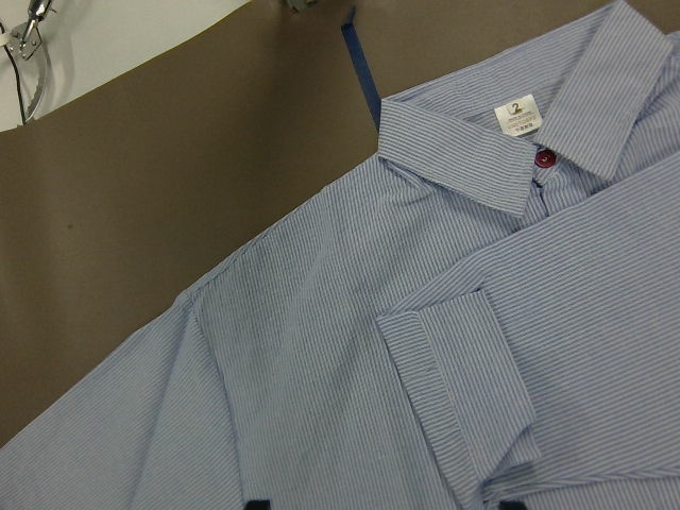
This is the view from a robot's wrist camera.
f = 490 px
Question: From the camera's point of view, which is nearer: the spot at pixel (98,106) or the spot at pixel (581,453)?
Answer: the spot at pixel (581,453)

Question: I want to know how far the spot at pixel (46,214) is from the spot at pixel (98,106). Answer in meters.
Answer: 0.106 meters

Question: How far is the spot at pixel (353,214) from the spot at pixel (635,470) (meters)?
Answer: 0.228 meters

